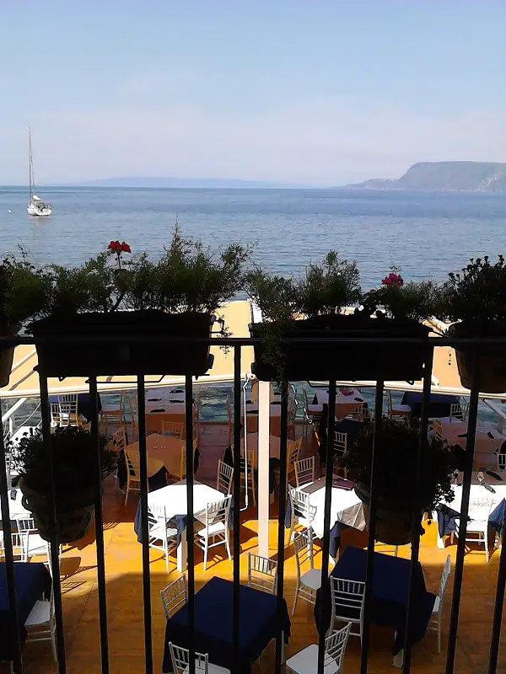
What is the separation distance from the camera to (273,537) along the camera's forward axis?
6137mm

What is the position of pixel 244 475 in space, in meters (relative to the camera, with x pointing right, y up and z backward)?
(-0.09, -1.56, -6.36)

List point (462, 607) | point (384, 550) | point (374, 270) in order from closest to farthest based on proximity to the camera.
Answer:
point (462, 607) < point (384, 550) < point (374, 270)

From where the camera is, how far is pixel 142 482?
1.68 meters

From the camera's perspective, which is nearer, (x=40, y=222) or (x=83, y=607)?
(x=83, y=607)

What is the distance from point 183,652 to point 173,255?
9.90 ft

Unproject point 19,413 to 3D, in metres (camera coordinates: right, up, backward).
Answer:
(-4.88, -1.60, -11.83)

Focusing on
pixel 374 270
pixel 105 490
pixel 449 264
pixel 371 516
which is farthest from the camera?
pixel 449 264

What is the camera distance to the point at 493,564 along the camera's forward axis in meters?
5.53

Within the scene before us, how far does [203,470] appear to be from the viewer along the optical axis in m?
7.69

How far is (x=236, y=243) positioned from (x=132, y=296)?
1.55ft

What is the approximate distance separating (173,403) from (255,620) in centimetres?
515

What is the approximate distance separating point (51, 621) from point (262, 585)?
1.73 meters

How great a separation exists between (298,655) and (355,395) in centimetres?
530

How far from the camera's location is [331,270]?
1971mm

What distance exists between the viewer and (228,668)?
12.3 ft

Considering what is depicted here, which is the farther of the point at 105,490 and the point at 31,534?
the point at 105,490

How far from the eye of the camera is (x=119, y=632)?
4.47 metres

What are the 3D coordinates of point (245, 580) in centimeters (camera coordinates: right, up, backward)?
(-7, -247, -573)

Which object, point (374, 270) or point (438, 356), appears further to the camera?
point (374, 270)

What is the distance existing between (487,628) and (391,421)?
12.0 feet

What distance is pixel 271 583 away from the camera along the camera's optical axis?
16.0ft

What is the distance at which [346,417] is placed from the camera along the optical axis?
834 centimetres
